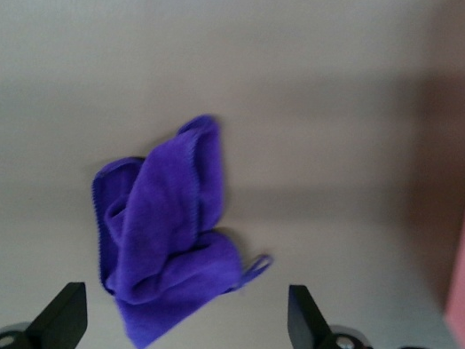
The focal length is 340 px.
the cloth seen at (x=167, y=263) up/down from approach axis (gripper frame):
30 mm down
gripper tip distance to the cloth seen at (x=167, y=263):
114 mm
